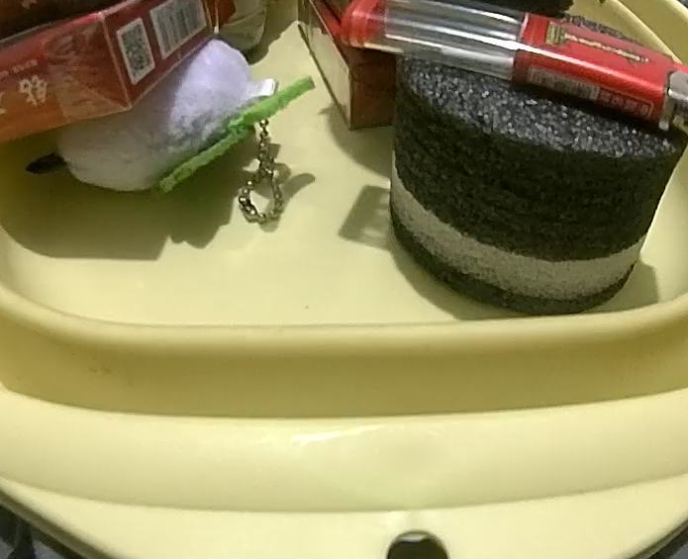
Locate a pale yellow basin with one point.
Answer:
(322, 464)

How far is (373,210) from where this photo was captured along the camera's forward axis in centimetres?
16.0

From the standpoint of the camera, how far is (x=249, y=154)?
17.3cm

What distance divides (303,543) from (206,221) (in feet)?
0.346

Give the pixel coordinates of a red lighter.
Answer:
(579, 58)

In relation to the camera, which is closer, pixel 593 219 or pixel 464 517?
pixel 464 517

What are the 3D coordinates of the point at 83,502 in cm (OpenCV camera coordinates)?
(-3.4, 2.8, 7.0)

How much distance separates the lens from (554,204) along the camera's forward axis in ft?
0.364

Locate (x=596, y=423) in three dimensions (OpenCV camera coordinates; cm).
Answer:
(3.3, 1.8, 7.3)

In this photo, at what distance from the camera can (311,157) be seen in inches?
6.81

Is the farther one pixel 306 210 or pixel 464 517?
pixel 306 210

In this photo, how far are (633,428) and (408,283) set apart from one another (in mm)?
77

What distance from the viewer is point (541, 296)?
13.0cm

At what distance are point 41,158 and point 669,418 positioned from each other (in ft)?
0.524

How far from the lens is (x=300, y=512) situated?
0.227ft

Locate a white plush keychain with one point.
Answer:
(163, 118)

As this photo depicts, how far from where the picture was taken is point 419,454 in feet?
0.232

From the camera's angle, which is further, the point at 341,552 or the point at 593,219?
the point at 593,219

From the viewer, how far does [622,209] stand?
0.111 meters
